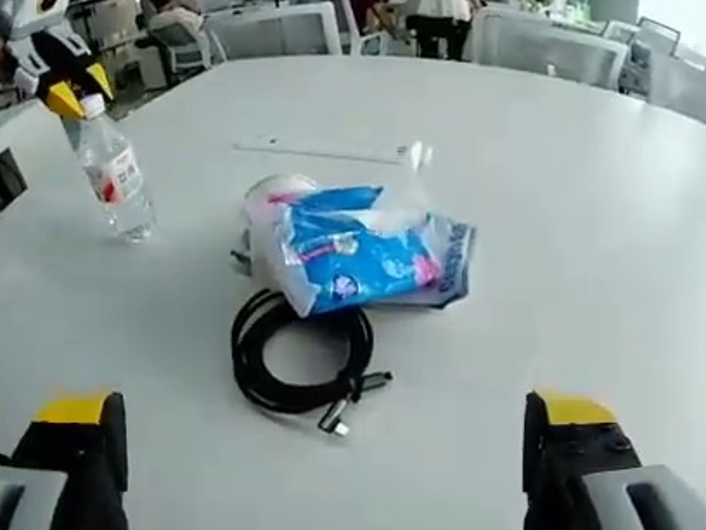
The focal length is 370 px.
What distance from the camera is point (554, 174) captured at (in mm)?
453

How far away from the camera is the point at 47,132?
1478 millimetres

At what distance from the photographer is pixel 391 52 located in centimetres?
234.1

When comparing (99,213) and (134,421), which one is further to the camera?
(99,213)

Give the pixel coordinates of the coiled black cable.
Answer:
[300, 352]

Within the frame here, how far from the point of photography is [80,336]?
0.946 ft

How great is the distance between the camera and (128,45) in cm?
340.3

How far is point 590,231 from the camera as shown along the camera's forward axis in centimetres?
36.7

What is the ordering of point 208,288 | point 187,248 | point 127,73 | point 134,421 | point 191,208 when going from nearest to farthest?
point 134,421 < point 208,288 < point 187,248 < point 191,208 < point 127,73

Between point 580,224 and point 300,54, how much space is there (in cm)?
101.4

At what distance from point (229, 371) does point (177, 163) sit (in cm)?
40.2

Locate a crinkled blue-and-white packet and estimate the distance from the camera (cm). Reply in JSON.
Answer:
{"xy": [357, 262], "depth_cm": 24.6}

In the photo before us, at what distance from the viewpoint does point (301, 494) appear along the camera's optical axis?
20.4 centimetres

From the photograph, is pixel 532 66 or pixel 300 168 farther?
pixel 532 66

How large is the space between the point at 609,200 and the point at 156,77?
4457mm

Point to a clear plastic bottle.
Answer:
[116,180]

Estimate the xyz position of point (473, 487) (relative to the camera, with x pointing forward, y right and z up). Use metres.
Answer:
(0.200, 0.082, -0.146)

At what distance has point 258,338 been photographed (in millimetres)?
278

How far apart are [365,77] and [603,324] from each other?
2.420 ft

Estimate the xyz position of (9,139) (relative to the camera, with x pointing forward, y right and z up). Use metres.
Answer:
(1.236, -1.841, 0.643)
